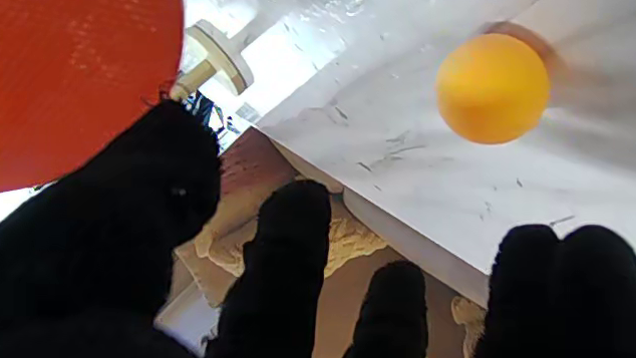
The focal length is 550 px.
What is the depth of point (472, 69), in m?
0.191
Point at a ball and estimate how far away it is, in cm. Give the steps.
Pixel: (491, 79)
Opposite edges: (446, 121), (541, 57)
Size in the image = √((541 − 446)² + (121 − 57)²) = 115 px
Physical size ≈ 3.8 cm
Depth = focal length × physical size ÷ size in the image = 550 × 3.8 ÷ 115 = 18.2 cm
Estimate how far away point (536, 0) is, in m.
0.178
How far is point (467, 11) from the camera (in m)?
0.208
